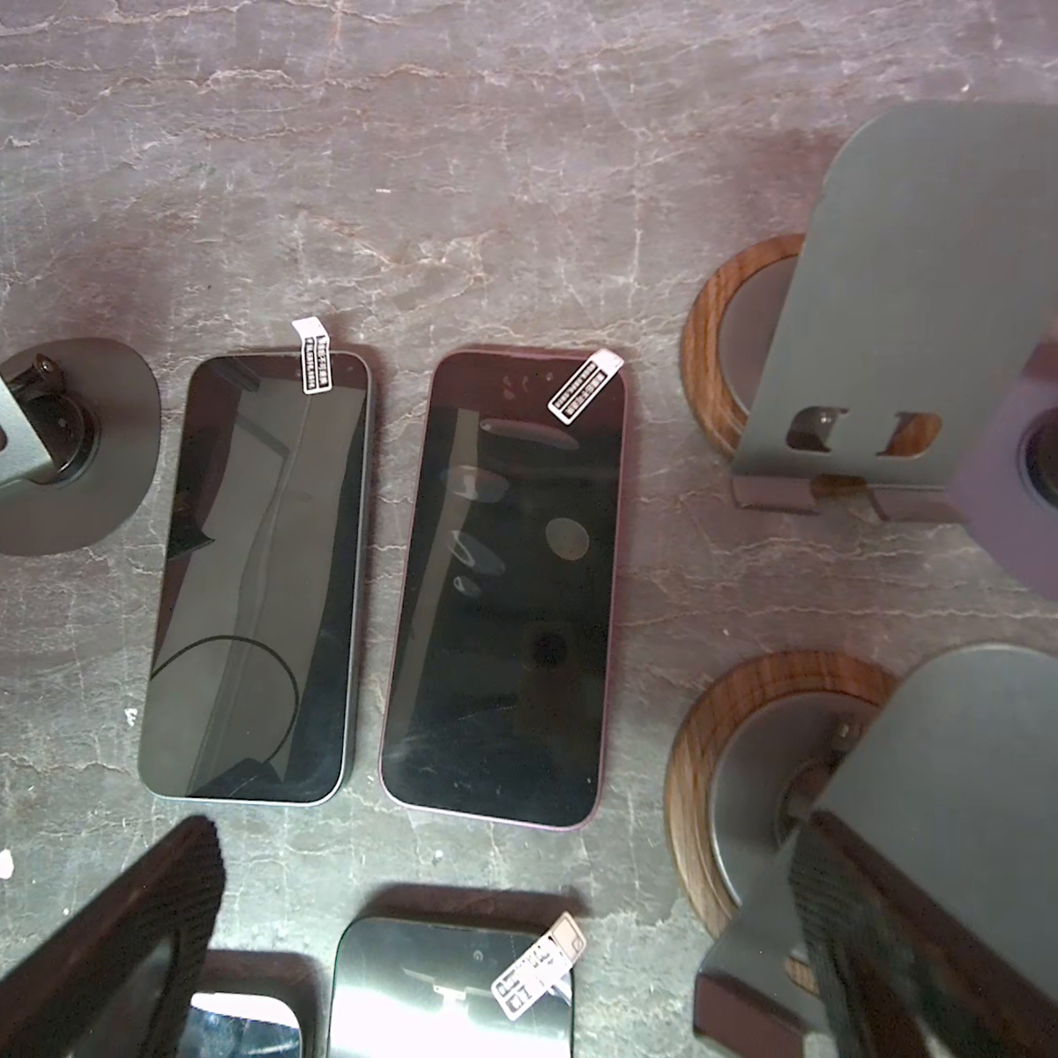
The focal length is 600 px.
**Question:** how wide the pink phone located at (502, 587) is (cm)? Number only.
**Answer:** 6.9

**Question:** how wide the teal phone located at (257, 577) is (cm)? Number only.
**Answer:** 7.1

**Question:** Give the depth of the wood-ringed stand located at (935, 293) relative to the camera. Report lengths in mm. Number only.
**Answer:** 152

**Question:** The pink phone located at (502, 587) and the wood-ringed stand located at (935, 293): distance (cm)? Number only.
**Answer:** 14.2

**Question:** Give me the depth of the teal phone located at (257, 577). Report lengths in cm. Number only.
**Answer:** 20.8

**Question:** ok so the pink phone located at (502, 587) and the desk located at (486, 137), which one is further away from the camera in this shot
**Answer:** desk

